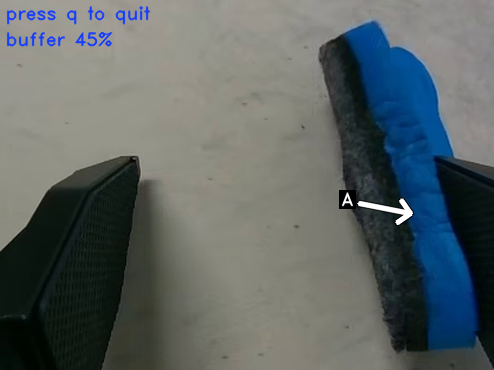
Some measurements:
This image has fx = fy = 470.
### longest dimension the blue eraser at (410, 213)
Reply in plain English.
That's around 0.072 metres.

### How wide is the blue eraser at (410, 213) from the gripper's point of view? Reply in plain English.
I'd estimate 0.020 metres.

